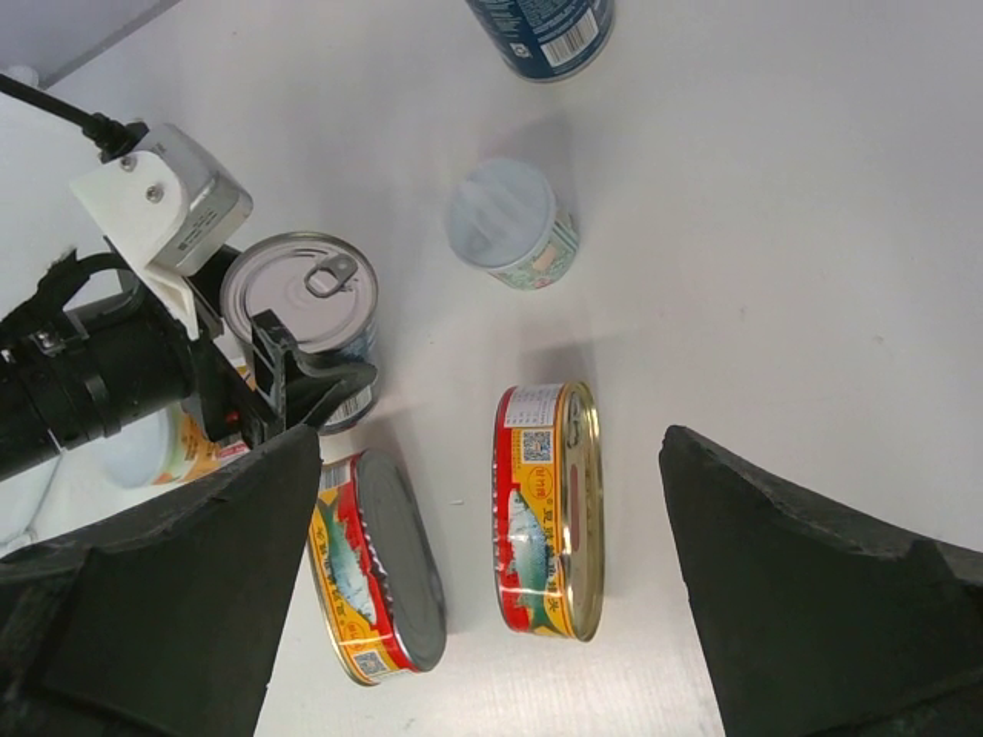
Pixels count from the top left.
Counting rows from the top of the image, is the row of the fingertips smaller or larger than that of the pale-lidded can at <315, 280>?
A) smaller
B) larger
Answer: B
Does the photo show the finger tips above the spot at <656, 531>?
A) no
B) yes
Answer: B
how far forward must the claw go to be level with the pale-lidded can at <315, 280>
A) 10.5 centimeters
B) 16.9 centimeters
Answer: B
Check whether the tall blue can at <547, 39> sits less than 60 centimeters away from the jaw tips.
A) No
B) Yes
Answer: B
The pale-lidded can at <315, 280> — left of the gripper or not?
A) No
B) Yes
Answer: B
